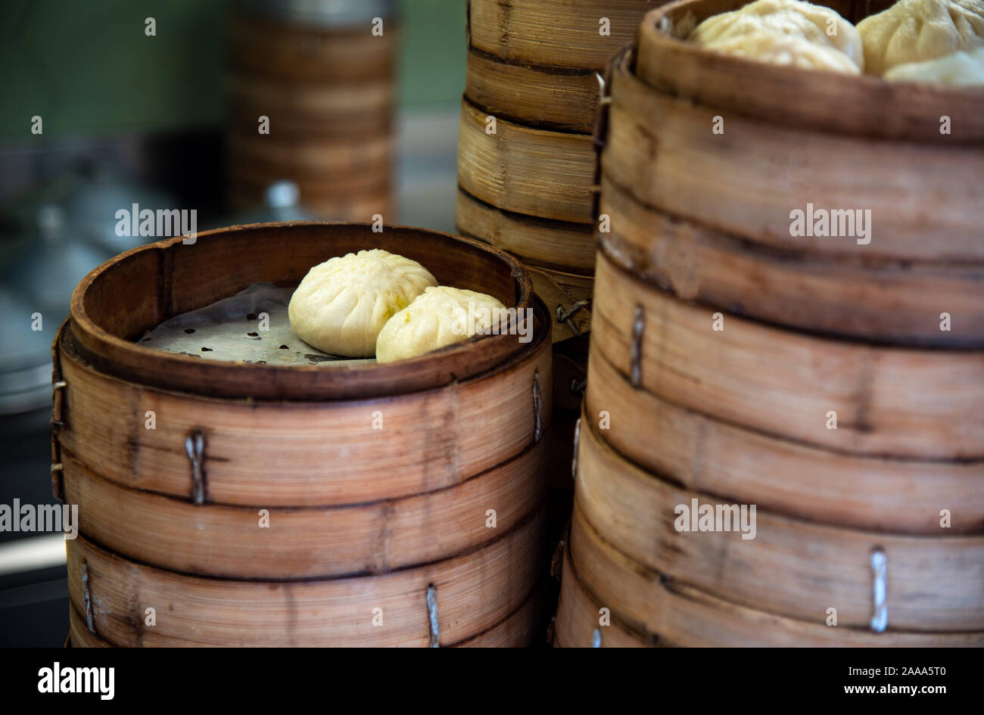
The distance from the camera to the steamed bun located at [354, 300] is 92.3 cm.
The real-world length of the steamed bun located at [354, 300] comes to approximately 8.9 cm.
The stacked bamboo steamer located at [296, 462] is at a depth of 77.6 cm.
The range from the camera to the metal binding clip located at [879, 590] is 70.0 cm.
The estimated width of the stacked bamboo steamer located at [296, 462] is 26.2 cm.
